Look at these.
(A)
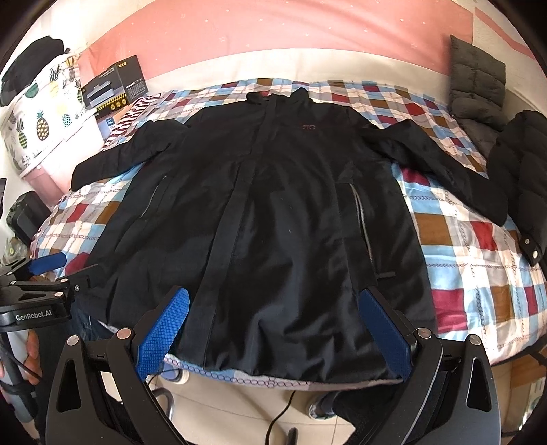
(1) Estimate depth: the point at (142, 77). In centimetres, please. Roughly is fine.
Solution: 73 centimetres
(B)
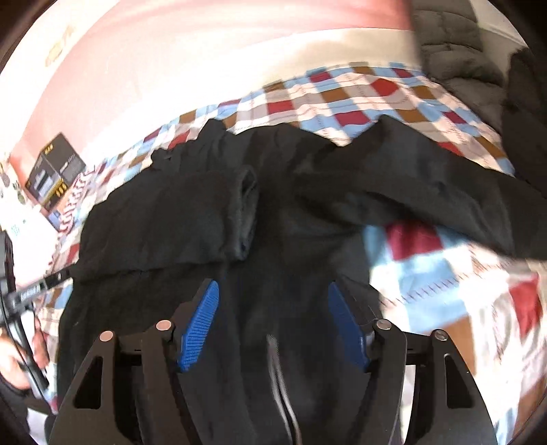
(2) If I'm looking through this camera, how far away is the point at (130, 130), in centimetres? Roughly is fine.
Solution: 63 centimetres
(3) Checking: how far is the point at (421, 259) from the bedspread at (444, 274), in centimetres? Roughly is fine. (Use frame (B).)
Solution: 3 centimetres
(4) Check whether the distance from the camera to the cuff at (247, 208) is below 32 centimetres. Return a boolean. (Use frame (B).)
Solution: True
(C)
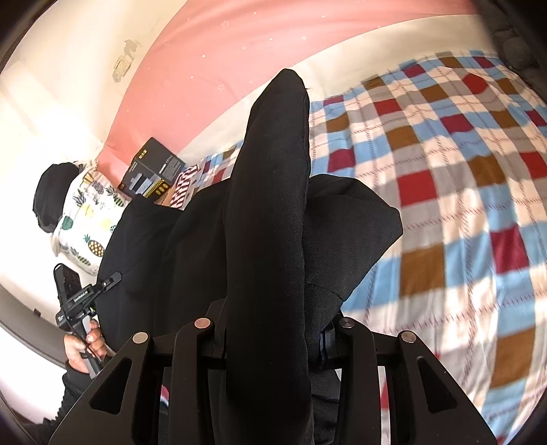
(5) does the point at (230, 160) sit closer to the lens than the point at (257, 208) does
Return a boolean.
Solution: False
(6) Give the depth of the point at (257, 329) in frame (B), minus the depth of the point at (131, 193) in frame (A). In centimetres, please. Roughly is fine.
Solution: -16 centimetres
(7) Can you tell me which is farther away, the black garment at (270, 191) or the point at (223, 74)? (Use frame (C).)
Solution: The point at (223, 74)
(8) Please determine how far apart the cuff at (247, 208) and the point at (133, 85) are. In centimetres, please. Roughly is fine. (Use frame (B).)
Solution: 73 centimetres
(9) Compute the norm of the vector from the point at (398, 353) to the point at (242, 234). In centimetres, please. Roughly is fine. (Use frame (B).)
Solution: 18 centimetres
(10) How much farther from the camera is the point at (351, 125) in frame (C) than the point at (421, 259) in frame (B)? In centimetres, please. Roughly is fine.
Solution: 29 centimetres
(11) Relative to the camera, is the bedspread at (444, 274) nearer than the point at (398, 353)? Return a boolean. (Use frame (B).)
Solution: False
